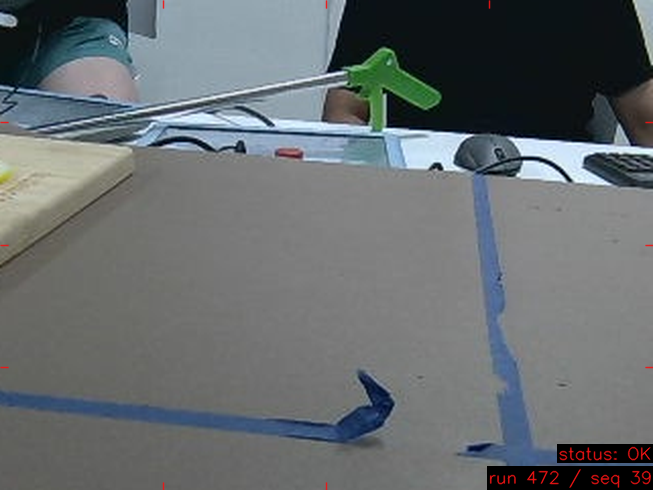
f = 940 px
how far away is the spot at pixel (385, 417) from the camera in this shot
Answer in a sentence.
Along the camera's viewing axis, the spot at pixel (385, 417) is 32.1 centimeters out.

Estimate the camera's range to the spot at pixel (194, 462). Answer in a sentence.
The camera depth at the spot at pixel (194, 462) is 29.5 centimeters.

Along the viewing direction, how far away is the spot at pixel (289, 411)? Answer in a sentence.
The camera sees the spot at pixel (289, 411) at a depth of 33.2 centimeters.

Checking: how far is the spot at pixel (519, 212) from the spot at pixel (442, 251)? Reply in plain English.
Straight-line distance, the spot at pixel (519, 212) to the spot at pixel (442, 251): 10.4 centimeters.

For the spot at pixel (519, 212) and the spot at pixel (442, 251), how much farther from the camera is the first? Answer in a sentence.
The spot at pixel (519, 212) sits deeper in the scene than the spot at pixel (442, 251), by 8.3 centimeters.

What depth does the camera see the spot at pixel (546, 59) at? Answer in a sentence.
The spot at pixel (546, 59) sits 160.2 centimeters from the camera.

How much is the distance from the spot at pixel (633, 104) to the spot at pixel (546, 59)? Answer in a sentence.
As the crow flies, the spot at pixel (633, 104) to the spot at pixel (546, 59) is 16.7 centimeters.

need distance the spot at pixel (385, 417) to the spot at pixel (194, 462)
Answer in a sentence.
The distance from the spot at pixel (385, 417) to the spot at pixel (194, 462) is 6.8 centimeters.

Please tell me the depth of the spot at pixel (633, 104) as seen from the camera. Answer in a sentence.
The spot at pixel (633, 104) lies at roughly 161.2 centimeters from the camera.

